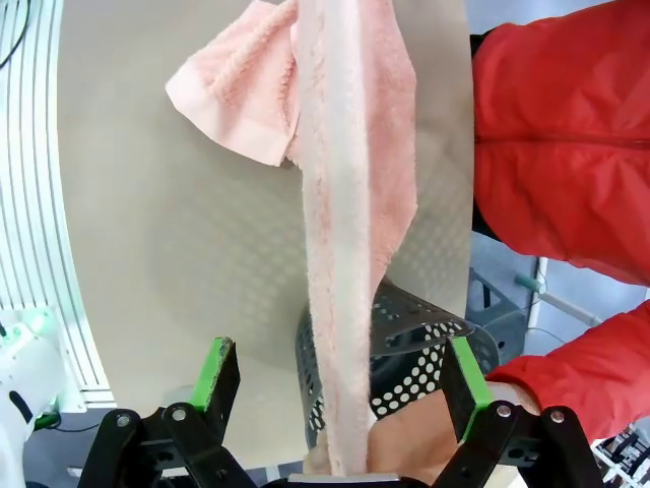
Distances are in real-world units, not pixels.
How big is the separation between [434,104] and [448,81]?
0.150ft

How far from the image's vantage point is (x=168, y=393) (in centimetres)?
49.9

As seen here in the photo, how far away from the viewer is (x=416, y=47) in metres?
0.463

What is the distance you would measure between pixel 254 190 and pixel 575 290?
90.79 inches

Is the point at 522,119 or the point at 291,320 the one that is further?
the point at 291,320

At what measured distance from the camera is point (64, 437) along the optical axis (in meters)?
1.446

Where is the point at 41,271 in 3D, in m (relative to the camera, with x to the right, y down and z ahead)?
(-0.523, 0.039, 0.531)

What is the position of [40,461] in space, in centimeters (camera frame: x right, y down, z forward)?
(-169.9, 125.0, 142.8)

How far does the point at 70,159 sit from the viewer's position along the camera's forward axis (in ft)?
1.266

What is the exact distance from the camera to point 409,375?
0.550 metres

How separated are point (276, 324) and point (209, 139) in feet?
0.886

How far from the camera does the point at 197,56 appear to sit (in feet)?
1.249

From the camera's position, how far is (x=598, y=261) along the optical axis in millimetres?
378

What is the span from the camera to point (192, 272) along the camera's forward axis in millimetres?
466

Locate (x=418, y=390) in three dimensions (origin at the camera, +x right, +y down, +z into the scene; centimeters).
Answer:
(14.5, 21.8, 53.1)

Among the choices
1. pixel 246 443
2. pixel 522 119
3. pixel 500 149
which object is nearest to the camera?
pixel 522 119

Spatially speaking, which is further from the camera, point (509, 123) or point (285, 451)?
point (285, 451)

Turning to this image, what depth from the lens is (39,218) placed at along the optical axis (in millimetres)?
509

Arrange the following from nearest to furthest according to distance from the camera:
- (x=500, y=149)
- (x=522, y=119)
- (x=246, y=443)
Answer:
(x=522, y=119)
(x=500, y=149)
(x=246, y=443)

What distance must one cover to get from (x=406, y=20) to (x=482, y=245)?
146.6 cm

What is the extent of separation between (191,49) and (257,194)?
21.1cm

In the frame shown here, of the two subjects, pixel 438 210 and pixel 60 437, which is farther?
pixel 60 437

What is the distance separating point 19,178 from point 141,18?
372 millimetres
